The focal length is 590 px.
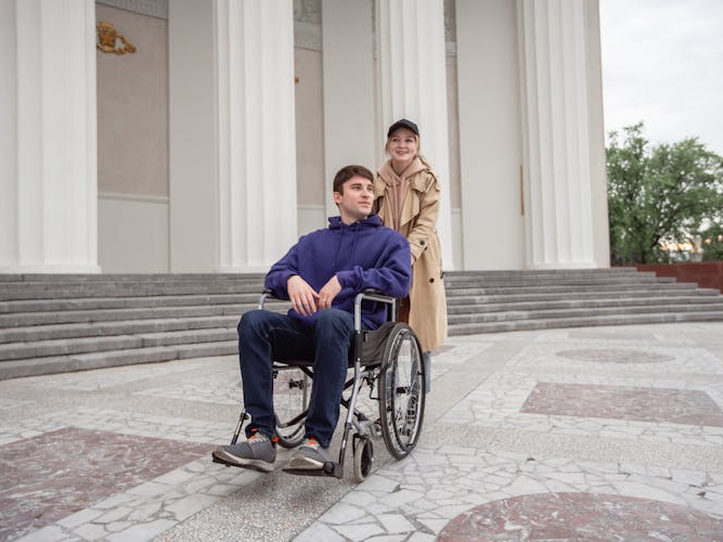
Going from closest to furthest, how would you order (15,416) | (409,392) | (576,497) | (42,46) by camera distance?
(576,497) < (409,392) < (15,416) < (42,46)

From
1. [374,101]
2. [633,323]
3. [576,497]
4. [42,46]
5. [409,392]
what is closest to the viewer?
[576,497]

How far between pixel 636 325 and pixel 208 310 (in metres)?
7.27

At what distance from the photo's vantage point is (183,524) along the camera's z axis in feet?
7.12

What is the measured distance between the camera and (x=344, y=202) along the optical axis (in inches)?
116

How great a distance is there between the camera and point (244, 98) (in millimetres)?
10658

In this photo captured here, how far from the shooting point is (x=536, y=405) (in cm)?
408

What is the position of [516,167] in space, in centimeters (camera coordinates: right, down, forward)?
(499, -333, 1899)

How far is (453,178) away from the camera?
1914 centimetres

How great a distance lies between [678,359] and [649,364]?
582 mm

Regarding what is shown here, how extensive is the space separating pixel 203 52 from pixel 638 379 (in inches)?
573

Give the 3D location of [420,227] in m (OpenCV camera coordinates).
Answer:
(0.33, -0.25, 3.37)

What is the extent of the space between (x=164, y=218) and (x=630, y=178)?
32.7m

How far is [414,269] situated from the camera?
347cm

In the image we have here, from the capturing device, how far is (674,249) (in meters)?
39.1

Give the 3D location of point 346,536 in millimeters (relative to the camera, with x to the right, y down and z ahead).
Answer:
(-52, 918, 2047)

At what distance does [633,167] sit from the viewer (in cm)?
3814

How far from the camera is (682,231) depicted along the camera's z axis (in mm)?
37469

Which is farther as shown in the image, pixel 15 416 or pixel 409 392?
pixel 15 416

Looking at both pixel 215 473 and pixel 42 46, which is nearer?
pixel 215 473

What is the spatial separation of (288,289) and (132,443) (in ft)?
4.35

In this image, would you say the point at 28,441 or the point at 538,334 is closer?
the point at 28,441

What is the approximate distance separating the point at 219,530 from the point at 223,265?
893cm
